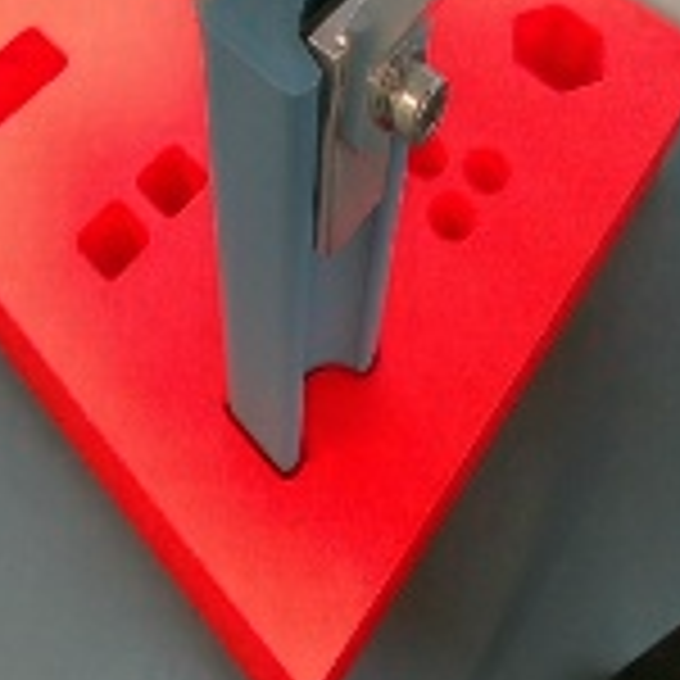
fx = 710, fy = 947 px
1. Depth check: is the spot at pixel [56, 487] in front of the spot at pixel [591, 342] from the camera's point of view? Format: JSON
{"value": true}
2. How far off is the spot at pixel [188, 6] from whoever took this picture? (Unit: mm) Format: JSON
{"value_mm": 256}
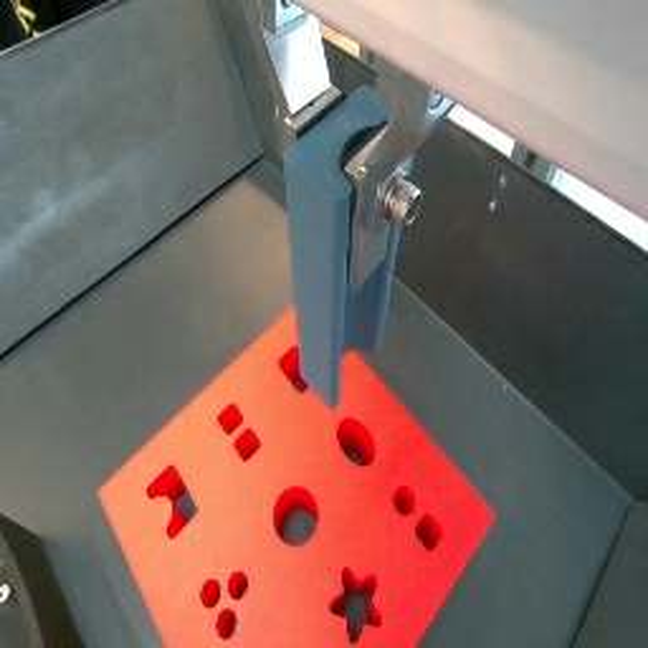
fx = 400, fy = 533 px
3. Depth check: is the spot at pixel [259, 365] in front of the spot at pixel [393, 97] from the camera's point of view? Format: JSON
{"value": false}
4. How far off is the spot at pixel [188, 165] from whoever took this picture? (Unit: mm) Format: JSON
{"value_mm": 532}
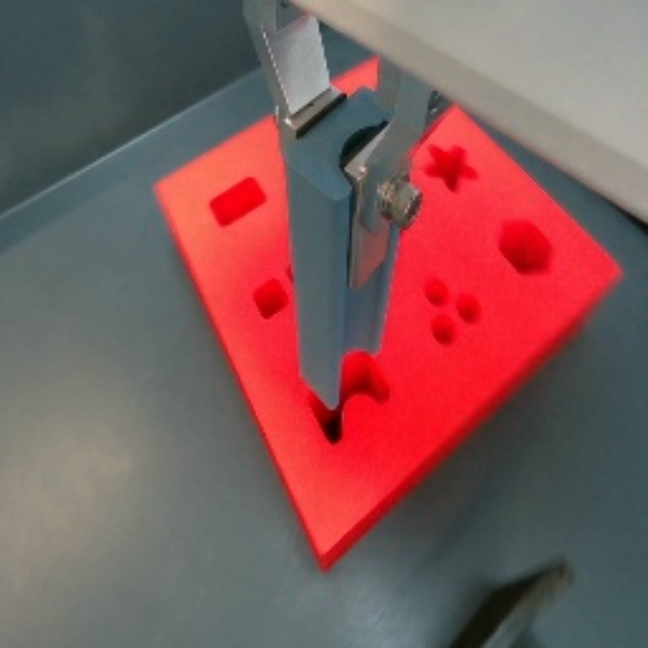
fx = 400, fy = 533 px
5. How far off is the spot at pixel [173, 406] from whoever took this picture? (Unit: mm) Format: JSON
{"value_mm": 272}
